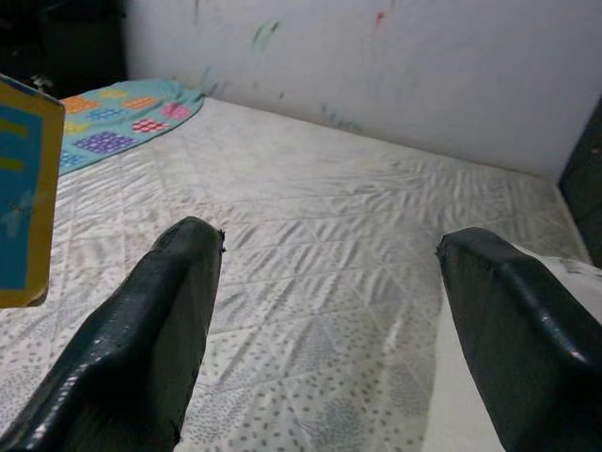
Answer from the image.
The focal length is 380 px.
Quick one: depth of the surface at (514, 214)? 103.2 cm.
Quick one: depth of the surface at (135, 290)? 6.4 cm.
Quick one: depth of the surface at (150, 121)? 132.8 cm.
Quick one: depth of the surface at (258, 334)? 59.9 cm.
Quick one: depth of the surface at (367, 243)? 84.6 cm.
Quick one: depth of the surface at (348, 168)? 117.7 cm.
